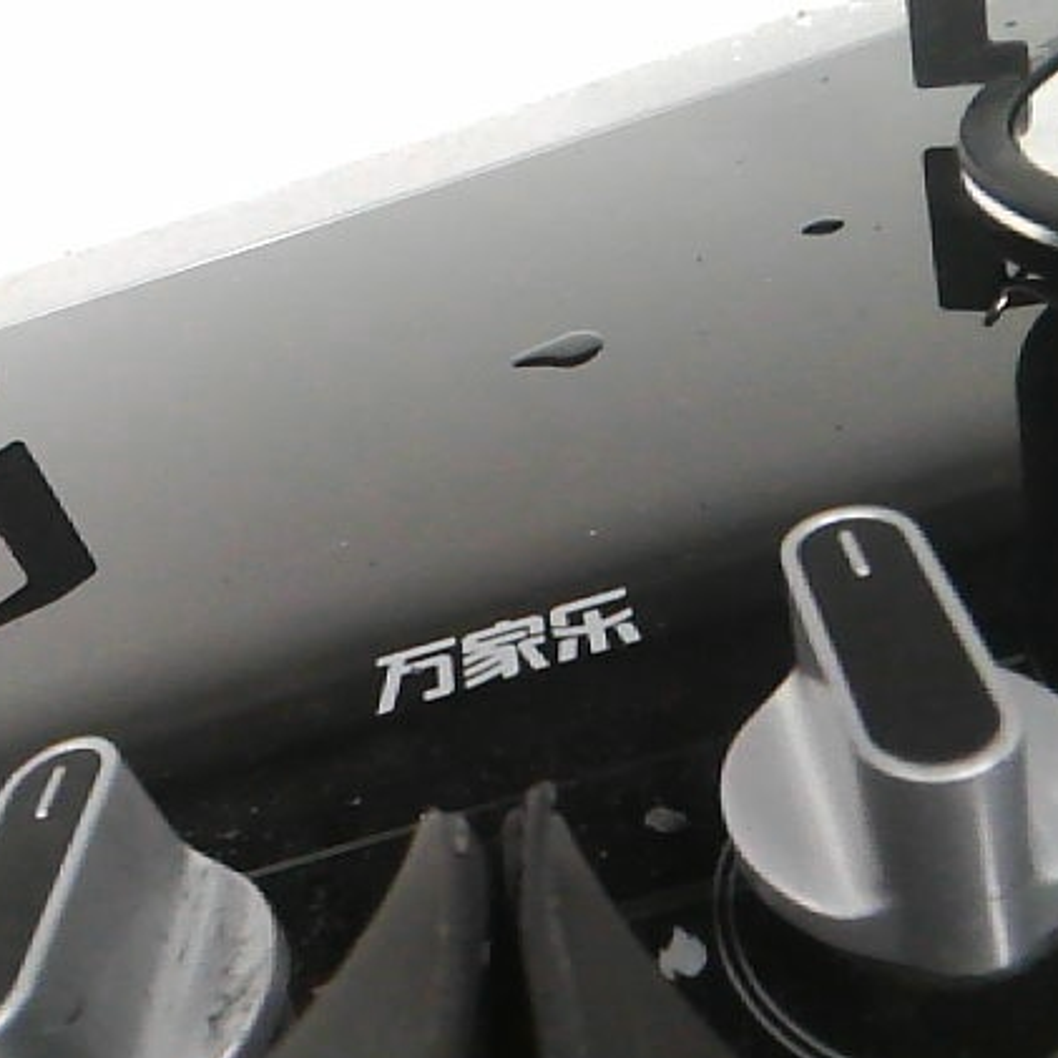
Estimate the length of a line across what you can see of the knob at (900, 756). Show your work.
Actual size: about 3.4 cm
Endpoints: (754, 885), (1002, 668)
Size in pixels = sqrt((1002 - 754)^2 + (885 - 668)^2) = 330 px
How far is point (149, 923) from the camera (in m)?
0.14
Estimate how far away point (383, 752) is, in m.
0.19
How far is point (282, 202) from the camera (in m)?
0.49
